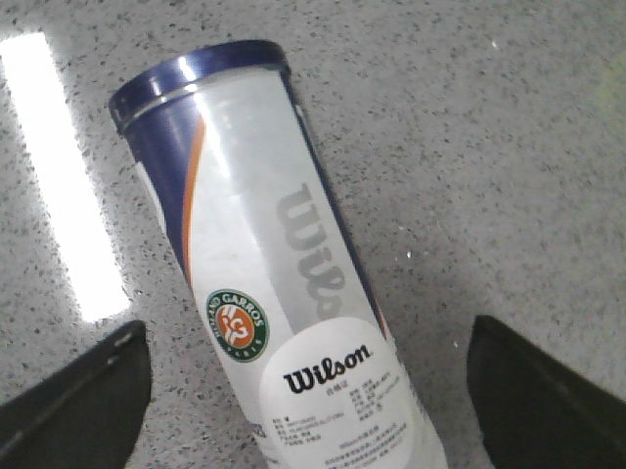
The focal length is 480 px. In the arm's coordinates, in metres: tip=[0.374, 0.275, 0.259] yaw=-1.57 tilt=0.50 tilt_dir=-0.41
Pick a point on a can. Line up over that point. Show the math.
Can: at (209, 121)
Going straight down, the gripper lands at: (282, 325)
Offset right in the image ≈ -0.027 m
Offset up in the image ≈ 0.076 m
Image right, in the arm's axes = (cos(yaw), sin(yaw)) = (cos(-1.57), sin(-1.57)) = (0.001, -1.000)
Image up, in the arm's axes = (-sin(yaw), cos(yaw)) = (1.000, 0.001)
Move = offset right × image right + offset up × image up = -0.027 × (0.001, -1.000) + 0.076 × (1.000, 0.001) = (0.076, 0.027) m
Target = tip + move = (0.374, 0.275) + (0.076, 0.027) = (0.450, 0.302) m
Length of the move = √(0.076² + 0.027²) = 0.081 m
Lined up before the move (within 0.02 m)? 0.081 ≥ 0.02, so no
